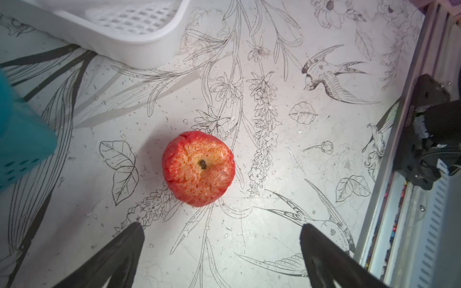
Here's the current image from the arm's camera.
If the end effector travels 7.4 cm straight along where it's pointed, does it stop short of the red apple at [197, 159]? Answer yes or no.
no
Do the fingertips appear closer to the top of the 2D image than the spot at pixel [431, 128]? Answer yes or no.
No.
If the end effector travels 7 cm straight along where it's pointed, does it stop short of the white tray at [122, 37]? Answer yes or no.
yes
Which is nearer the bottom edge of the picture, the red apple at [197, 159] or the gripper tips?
The gripper tips are nearer the bottom of the picture than the red apple at [197, 159].
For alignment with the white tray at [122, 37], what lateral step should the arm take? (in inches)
It's 3.3 in left.
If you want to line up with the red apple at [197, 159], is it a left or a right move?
Left!
